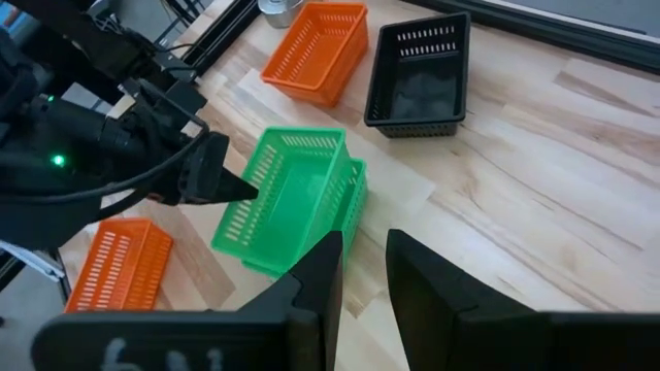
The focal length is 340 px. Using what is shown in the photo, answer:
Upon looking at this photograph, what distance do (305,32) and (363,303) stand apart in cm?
41.9

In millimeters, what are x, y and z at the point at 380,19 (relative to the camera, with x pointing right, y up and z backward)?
(77, 281, -554)

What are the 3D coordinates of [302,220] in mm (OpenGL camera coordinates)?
(-38, -38, -411)

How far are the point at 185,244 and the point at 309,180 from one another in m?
0.24

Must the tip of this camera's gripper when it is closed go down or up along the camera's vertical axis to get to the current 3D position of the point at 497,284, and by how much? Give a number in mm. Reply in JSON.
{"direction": "down", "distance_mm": 76}

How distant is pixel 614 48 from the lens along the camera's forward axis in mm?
368

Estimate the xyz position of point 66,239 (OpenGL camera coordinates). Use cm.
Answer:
(-17.9, -3.4, -22.2)

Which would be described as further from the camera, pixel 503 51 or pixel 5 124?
pixel 503 51

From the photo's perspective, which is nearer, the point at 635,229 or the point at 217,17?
the point at 635,229

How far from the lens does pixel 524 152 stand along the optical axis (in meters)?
0.37

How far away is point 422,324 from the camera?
0.08 m

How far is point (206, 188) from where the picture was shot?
0.27 metres

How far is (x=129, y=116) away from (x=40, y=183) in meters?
0.10

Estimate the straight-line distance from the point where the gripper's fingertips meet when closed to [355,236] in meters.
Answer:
0.30

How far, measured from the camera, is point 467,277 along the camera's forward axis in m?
0.07

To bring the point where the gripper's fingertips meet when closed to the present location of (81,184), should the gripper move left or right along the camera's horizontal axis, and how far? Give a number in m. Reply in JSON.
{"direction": "left", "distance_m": 0.179}

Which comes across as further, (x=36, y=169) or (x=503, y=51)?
(x=503, y=51)

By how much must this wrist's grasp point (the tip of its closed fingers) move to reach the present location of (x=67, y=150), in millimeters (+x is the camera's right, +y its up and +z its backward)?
(-186, 43, -111)

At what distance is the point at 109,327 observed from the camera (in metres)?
0.04

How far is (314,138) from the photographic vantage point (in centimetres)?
38.0

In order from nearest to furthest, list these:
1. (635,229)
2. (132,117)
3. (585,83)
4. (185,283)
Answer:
(132,117), (635,229), (585,83), (185,283)

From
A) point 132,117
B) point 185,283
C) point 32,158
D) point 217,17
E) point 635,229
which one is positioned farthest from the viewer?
point 217,17

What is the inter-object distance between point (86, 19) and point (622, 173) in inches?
27.61

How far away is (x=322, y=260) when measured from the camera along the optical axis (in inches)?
3.25

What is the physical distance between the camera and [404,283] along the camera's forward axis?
0.09 m

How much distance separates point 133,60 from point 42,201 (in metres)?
0.45

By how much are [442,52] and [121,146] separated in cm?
40.0
